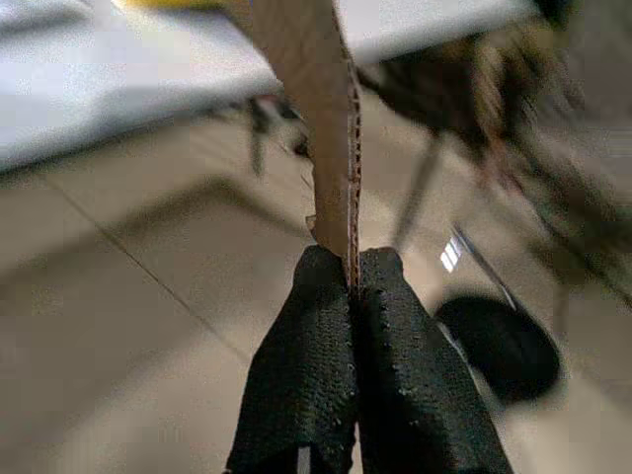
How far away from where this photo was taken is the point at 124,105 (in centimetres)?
25.7

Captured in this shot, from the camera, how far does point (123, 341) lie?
2.909 feet

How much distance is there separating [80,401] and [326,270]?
3.130 ft

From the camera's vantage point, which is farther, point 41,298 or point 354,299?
point 41,298

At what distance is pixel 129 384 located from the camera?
842mm

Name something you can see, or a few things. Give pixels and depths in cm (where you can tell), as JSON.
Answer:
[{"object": "bin", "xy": [500, 346], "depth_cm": 84.0}, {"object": "thin limp paper strip", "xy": [322, 100]}]

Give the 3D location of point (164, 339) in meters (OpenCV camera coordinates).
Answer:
(-0.339, 0.236, 0.898)

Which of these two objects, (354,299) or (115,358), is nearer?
(354,299)

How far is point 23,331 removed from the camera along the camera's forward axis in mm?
876

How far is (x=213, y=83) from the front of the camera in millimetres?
297

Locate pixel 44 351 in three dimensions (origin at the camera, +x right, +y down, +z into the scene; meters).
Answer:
(-0.581, 0.252, 0.860)

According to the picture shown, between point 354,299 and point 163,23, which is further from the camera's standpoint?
point 163,23

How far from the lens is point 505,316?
0.82 metres

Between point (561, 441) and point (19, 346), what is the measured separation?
1.18 m

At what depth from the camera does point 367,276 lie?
7.9cm

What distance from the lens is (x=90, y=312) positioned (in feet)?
3.00

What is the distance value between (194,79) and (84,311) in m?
0.81

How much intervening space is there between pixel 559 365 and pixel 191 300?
80.1 cm
